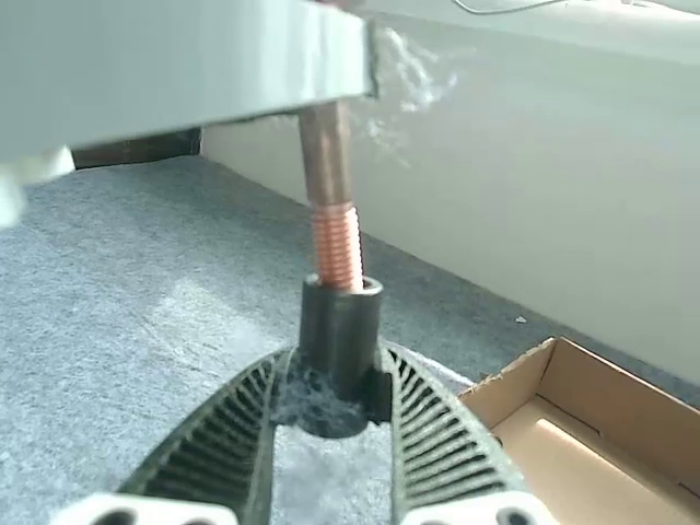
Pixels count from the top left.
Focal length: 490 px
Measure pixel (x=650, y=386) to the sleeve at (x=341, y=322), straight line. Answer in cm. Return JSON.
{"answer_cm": 28.7}
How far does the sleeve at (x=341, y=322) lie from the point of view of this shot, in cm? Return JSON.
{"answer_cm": 10.4}
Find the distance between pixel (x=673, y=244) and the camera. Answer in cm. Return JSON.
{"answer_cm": 40.6}
